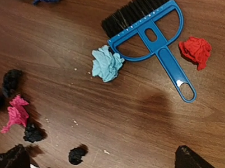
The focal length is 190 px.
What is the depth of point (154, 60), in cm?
23.7
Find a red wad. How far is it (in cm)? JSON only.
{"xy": [196, 51], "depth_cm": 19.6}
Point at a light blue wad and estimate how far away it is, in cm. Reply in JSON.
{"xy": [107, 63], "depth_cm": 23.6}
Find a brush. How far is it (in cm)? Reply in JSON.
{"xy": [147, 27], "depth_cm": 24.4}
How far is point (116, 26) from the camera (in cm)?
25.6
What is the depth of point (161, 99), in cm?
22.5
